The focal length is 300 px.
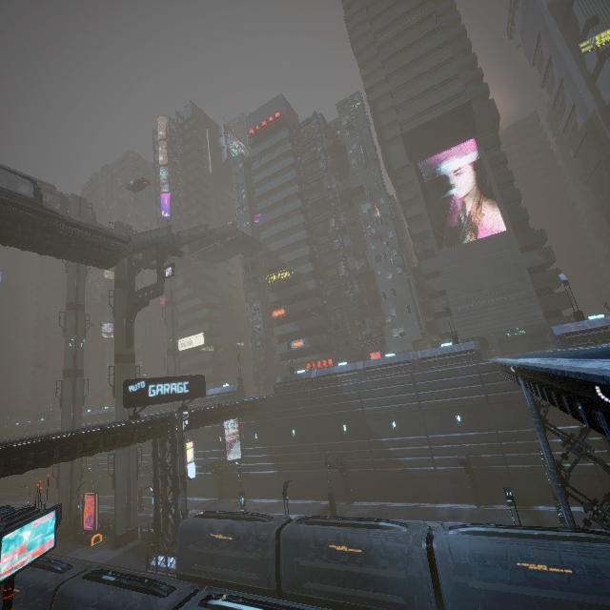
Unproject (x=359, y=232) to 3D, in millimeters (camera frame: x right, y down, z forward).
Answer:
(9035, -12020, 50281)

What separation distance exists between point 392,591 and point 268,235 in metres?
49.4

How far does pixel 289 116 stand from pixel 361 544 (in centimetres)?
6584

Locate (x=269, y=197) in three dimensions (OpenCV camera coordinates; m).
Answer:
(-6.68, -20.04, 57.00)

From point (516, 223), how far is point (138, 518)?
62.1 m

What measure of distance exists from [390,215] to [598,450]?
3634 cm

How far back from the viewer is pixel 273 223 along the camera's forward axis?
182 ft

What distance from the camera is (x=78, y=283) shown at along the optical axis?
43.2m

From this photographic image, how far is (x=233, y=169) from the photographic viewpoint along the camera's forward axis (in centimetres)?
6444

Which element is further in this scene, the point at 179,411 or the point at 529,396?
the point at 179,411

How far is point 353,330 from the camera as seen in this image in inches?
1816

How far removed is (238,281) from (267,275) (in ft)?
74.5

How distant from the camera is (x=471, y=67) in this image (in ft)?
157

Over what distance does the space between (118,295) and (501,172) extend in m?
53.7

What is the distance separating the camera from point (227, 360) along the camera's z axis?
2514 inches

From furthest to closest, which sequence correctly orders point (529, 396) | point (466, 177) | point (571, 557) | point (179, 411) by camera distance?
point (466, 177) → point (179, 411) → point (571, 557) → point (529, 396)

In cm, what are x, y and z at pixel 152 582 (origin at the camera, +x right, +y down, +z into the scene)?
(-684, 1250, 1373)

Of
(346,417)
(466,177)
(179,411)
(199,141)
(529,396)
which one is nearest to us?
(529,396)

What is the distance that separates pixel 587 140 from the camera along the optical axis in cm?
5500

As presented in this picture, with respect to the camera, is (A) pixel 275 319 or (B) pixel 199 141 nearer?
(A) pixel 275 319

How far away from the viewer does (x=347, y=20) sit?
6044cm

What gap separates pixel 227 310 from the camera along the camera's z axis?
6788cm

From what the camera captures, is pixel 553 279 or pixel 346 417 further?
pixel 553 279
